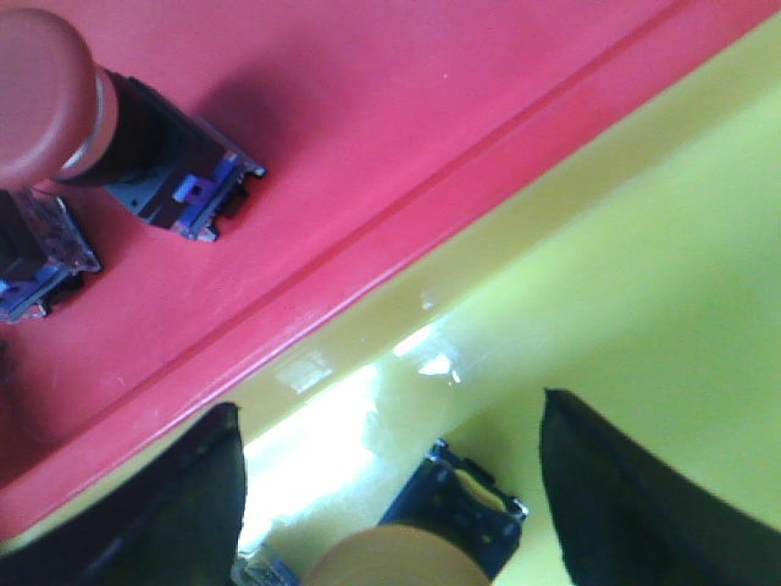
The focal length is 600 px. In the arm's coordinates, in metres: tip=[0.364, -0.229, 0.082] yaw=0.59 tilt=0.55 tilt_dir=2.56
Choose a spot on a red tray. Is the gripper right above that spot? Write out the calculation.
Red tray: at (394, 119)
Spot straight below the gripper: (452, 414)
Gap right in the image ≈ -0.014 m
Gap up in the image ≈ 0.092 m
Image right, in the arm's axes = (cos(yaw), sin(yaw)) = (cos(0.59), sin(0.59)) = (0.831, 0.556)
Image up, in the arm's axes = (-sin(yaw), cos(yaw)) = (-0.556, 0.831)
Move = gap right × image right + gap up × image up = -0.014 × (0.831, 0.556) + 0.092 × (-0.556, 0.831) = (-0.063, 0.069) m
New position = tip + move = (0.364, -0.229) + (-0.063, 0.069) = (0.301, -0.160) m
Distance to move = √((-0.063)² + 0.069²) = 0.093 m
Lined up (within 0.02 m)? 0.093 ≥ 0.02, so no
